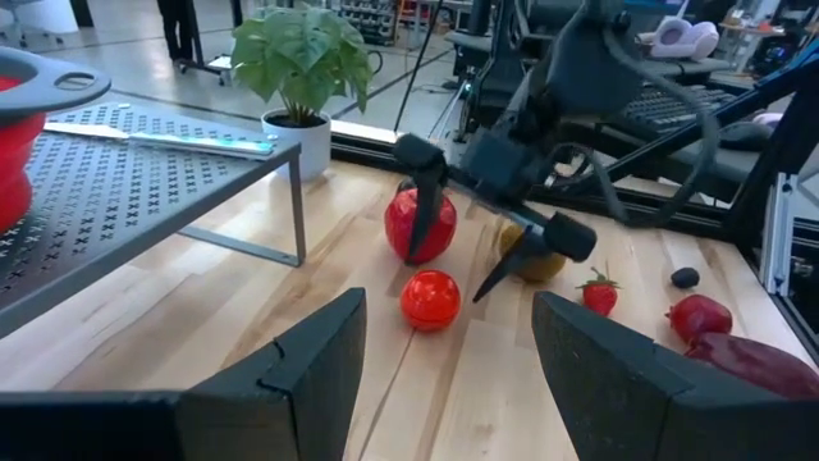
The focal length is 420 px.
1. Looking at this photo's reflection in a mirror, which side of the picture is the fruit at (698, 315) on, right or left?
Left.
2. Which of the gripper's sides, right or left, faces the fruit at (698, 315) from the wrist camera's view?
Right.
